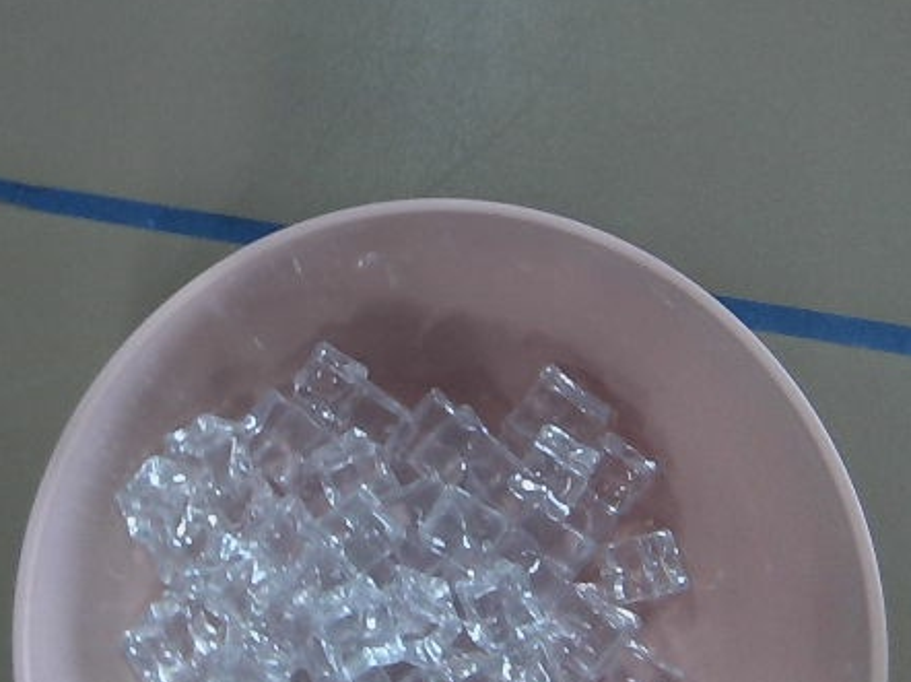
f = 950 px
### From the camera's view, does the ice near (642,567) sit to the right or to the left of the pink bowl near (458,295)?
right

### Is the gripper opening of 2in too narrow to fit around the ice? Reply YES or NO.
NO

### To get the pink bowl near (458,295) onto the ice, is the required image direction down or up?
down

